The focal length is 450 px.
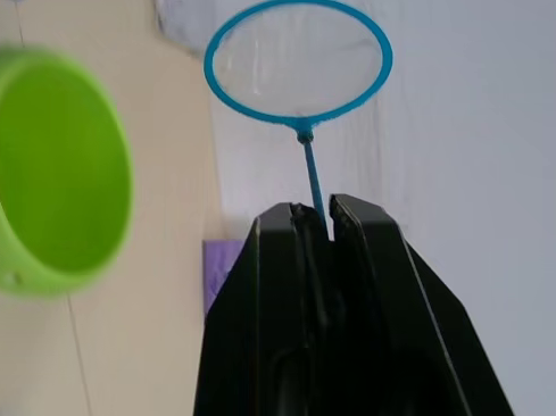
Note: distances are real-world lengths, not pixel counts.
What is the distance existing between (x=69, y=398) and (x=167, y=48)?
41.7cm

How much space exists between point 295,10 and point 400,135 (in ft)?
1.74

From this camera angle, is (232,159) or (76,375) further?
(232,159)

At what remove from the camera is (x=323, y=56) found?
180 millimetres

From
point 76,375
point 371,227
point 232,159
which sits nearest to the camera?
point 371,227

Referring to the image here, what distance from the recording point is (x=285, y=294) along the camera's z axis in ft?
0.21

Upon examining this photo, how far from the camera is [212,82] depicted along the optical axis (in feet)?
0.68

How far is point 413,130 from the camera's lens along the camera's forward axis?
0.69m

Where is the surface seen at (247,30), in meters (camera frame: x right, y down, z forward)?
(-0.013, -0.077, 0.194)

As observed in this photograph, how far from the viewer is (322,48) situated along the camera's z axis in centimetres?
18.0

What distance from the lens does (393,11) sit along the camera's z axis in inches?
26.02

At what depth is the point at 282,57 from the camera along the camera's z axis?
0.18 metres

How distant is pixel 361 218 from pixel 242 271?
0.072 feet

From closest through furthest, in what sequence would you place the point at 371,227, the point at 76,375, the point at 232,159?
1. the point at 371,227
2. the point at 76,375
3. the point at 232,159

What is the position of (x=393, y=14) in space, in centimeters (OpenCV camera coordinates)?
(17.0, -28.5, 66.2)

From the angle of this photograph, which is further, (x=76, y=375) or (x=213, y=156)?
(x=213, y=156)

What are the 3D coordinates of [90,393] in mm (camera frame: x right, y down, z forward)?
(-163, 162, 375)

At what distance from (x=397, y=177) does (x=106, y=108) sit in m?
0.54

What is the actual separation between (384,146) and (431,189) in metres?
0.10

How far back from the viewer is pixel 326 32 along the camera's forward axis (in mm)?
181

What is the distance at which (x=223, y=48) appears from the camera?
19.2 cm

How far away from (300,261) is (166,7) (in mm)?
571
